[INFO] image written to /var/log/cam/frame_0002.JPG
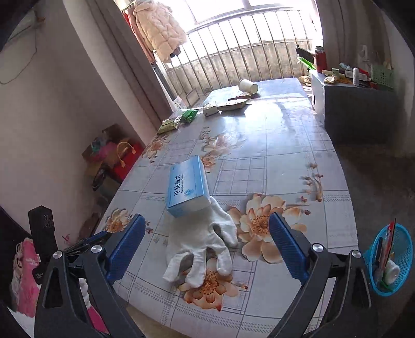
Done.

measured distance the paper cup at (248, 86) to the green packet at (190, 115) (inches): 12.8
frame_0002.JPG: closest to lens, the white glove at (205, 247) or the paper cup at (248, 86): white glove
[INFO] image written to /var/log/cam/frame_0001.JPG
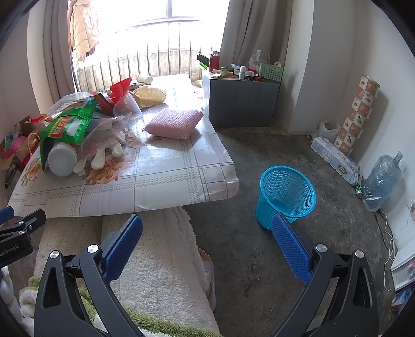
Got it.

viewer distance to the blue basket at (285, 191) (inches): 28.1
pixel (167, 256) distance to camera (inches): 8.0
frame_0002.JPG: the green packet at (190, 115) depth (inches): 22.7
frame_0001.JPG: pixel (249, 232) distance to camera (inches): 26.0
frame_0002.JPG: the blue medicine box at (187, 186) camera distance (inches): 11.0
